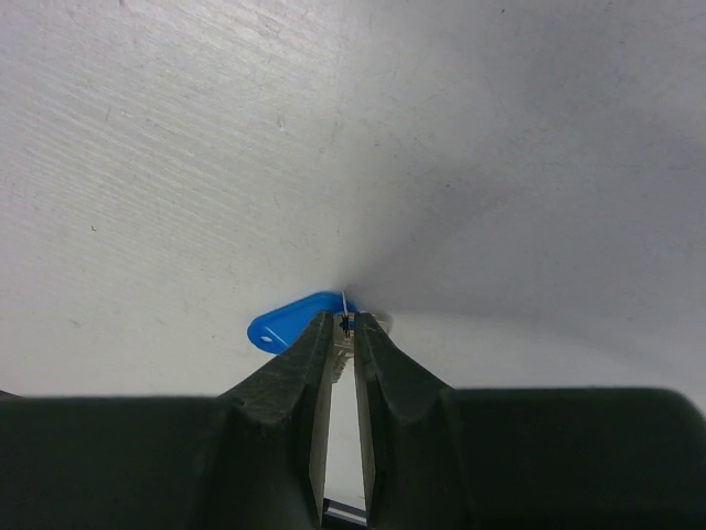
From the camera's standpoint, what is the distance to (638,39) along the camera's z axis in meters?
0.09

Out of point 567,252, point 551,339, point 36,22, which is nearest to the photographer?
point 36,22

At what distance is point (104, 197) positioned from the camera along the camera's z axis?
5.54 inches

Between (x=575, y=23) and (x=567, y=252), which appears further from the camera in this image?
(x=567, y=252)

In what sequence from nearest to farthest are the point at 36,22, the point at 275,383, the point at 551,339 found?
the point at 275,383 → the point at 36,22 → the point at 551,339

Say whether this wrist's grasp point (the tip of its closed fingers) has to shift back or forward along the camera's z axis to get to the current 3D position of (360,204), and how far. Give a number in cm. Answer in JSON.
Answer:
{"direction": "back", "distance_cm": 1.9}

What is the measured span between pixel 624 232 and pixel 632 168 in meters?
0.02

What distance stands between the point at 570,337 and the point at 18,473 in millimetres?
163

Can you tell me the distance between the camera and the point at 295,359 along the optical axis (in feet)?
0.32

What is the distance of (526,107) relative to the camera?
0.347 feet

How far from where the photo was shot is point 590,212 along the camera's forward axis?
4.80 inches

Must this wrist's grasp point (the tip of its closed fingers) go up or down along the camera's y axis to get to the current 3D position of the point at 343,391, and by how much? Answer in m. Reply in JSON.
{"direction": "down", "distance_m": 0.039}

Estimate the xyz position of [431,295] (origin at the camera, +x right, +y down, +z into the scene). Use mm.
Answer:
(28, 11, 151)

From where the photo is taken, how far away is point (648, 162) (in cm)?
11.1

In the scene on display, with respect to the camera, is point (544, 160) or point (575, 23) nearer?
point (575, 23)

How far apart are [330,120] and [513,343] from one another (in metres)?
0.11

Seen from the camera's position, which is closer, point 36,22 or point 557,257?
point 36,22

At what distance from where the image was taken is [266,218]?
0.14 m

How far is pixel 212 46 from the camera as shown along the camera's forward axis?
0.347ft

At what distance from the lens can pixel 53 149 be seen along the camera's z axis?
13.1 cm

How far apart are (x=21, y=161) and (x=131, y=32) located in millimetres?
63

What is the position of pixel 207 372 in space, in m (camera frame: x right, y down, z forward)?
(-0.067, 0.051, 0.202)

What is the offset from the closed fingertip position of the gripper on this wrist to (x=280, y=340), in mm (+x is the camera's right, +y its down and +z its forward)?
(-25, 12, 23)

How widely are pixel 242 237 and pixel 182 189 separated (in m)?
0.02

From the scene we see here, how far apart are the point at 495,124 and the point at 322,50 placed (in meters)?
0.05

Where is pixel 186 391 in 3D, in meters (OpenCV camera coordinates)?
(-0.082, 0.064, 0.215)

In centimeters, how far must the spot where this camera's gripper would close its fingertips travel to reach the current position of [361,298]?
1.1
